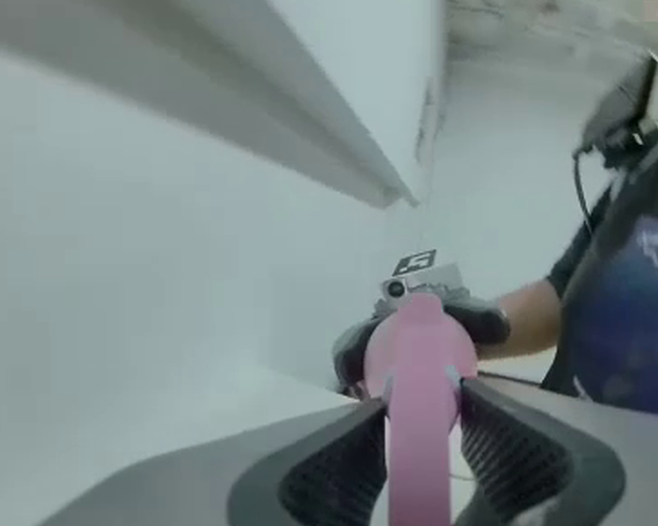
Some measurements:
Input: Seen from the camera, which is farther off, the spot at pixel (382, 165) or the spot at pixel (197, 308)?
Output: Measured from the camera, the farther of the spot at pixel (382, 165) and the spot at pixel (197, 308) is the spot at pixel (382, 165).
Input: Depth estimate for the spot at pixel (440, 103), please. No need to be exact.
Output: Along the camera's viewing axis, the spot at pixel (440, 103) is 1.9 m out.
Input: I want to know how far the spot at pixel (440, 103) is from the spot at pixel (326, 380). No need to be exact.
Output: The spot at pixel (440, 103) and the spot at pixel (326, 380) sit about 2.2 m from each other.
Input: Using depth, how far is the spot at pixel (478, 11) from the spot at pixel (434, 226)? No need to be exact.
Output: The estimated distance from the spot at pixel (434, 226) to the spot at pixel (478, 11) is 1.8 m.
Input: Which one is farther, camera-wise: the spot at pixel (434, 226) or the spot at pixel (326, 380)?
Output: Ranking the spot at pixel (434, 226) and the spot at pixel (326, 380) by depth, the farther comes out as the spot at pixel (434, 226).
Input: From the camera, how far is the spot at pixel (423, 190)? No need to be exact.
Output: The z-distance from the camera to the spot at pixel (423, 190) is 2.0 m.
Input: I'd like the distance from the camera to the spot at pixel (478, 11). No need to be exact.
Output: The camera is separated from the spot at pixel (478, 11) by 1.3 m.
